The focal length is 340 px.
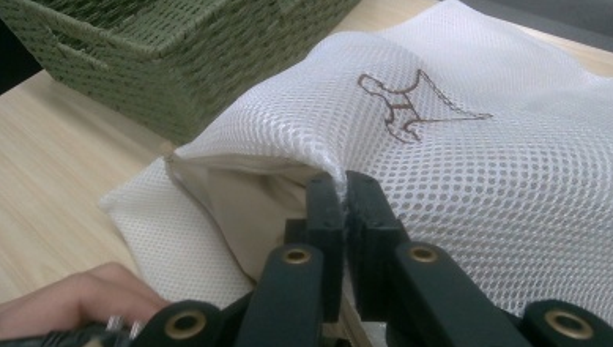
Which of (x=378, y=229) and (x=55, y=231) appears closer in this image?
(x=378, y=229)

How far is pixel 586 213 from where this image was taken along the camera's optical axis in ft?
0.492

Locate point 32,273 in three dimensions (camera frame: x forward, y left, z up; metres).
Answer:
(0.278, 0.225, -0.082)

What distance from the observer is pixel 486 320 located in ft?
0.174

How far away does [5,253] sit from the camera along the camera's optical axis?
289mm

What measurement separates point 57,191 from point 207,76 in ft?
0.607

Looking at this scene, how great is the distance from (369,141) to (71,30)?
270 millimetres

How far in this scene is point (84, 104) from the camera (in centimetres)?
37.9

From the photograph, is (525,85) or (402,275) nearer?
(402,275)

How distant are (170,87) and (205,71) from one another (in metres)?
0.031

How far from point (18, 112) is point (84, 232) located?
19.2 centimetres

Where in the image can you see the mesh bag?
(484, 167)

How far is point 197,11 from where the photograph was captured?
1.497 ft

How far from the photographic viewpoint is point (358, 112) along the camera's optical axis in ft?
0.542

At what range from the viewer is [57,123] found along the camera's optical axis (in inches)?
14.40

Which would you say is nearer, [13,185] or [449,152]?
[449,152]

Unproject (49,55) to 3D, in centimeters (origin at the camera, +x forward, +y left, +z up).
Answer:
(35.3, 26.6, 12.2)

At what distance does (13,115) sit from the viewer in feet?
1.231
